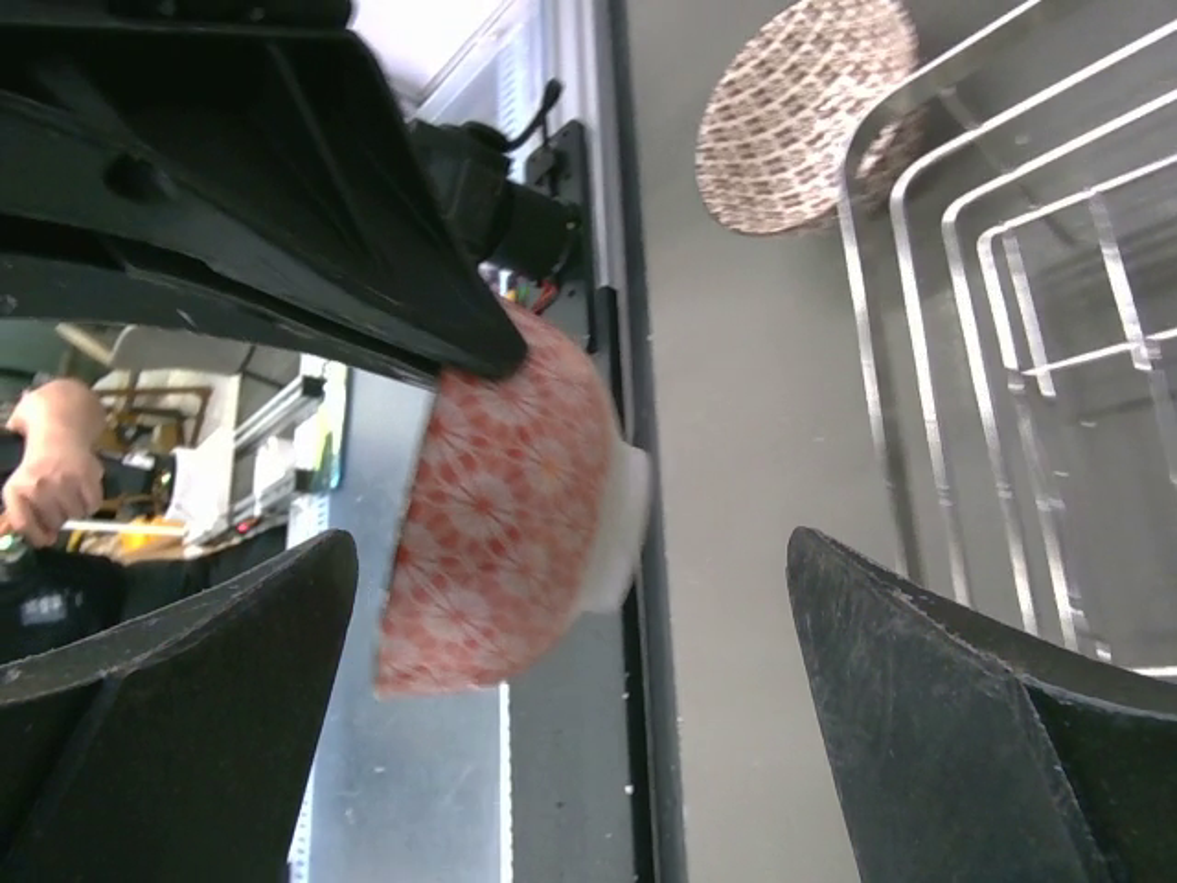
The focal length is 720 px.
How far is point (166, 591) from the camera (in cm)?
115.7
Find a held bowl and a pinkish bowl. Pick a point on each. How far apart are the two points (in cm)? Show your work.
Held bowl: pixel (506, 534), depth: about 15.7 cm
Pinkish bowl: pixel (800, 113), depth: about 35.4 cm
Gap across the image: about 22.1 cm
Depth gap = 35.4 - 15.7 = 19.7 cm
Total distance = sqrt(gap across the image^2 + depth gap^2) = sqrt(22.1^2 + 19.7^2) = 29.6 cm
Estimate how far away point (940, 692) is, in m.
0.087
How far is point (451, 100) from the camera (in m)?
0.752
